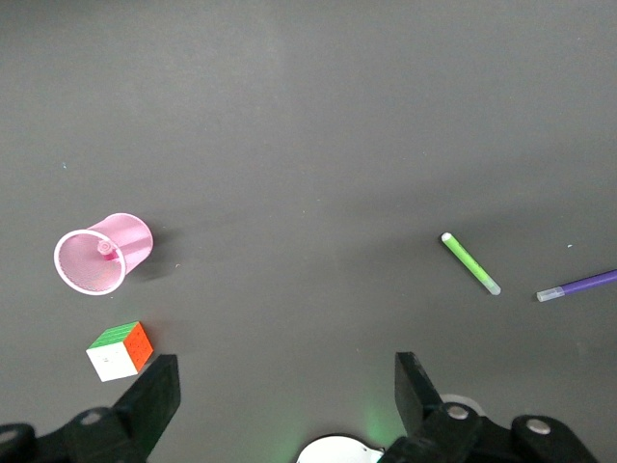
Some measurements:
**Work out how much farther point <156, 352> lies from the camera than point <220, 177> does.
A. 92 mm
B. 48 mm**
A. 92 mm

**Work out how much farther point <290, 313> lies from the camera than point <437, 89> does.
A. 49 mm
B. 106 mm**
B. 106 mm

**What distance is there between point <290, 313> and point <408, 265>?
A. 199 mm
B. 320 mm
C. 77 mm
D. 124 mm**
A. 199 mm

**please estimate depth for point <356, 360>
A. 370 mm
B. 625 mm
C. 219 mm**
B. 625 mm

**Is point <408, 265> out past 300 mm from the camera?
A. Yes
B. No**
A. Yes

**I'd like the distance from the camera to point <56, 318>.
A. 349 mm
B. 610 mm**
B. 610 mm

